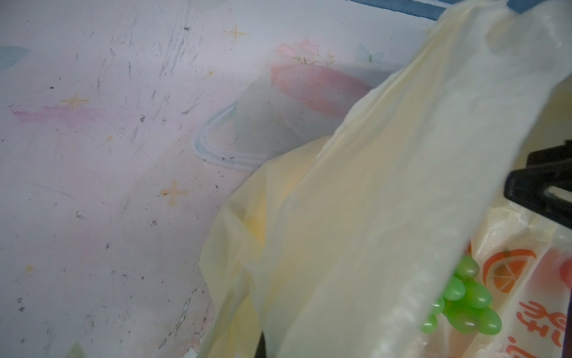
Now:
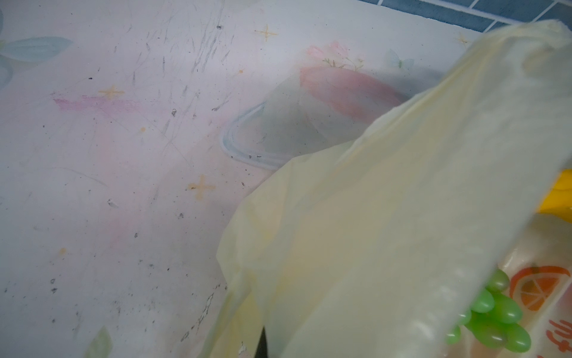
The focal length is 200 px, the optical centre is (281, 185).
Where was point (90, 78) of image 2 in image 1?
[51, 87]
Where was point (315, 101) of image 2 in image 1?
[287, 99]
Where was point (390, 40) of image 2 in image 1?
[360, 34]
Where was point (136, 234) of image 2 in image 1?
[107, 245]
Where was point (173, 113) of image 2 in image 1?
[142, 119]
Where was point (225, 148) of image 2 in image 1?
[197, 151]
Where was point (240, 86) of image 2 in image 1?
[211, 88]
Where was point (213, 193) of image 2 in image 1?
[186, 197]
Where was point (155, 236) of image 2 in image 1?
[127, 245]
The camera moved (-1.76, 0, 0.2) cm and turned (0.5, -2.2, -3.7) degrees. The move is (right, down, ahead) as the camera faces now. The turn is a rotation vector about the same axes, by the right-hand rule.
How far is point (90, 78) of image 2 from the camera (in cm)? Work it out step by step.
In image 1: (51, 87)
Lens distortion: small, but non-square pixels can throw off triangulation
Depth by eye ≈ 20.3 cm
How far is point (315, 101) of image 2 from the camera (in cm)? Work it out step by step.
In image 1: (287, 99)
Lens distortion: small, but non-square pixels can throw off triangulation
Depth by eye ≈ 23.7 cm
